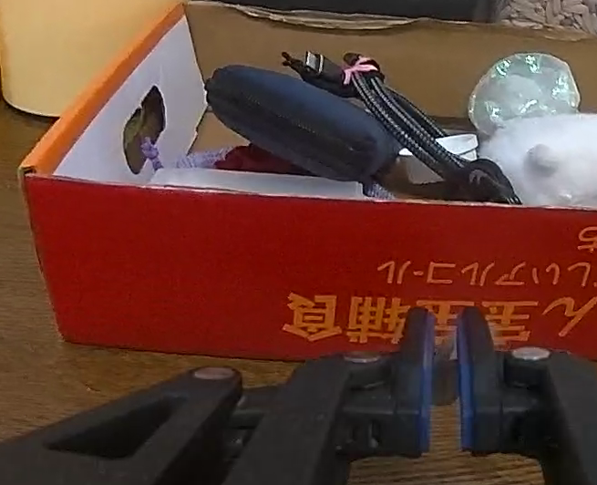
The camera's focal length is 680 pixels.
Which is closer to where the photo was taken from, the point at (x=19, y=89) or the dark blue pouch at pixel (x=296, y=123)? the dark blue pouch at pixel (x=296, y=123)
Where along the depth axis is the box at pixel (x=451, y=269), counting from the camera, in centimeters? about 21.4 cm
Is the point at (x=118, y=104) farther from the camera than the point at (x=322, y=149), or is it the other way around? the point at (x=118, y=104)
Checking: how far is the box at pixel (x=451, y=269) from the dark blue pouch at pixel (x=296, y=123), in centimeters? about 7.8 cm
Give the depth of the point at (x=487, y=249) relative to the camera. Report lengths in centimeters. about 20.9 cm
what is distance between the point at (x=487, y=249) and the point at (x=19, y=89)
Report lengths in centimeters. about 33.7 cm
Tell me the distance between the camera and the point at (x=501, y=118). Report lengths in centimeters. about 34.8 cm
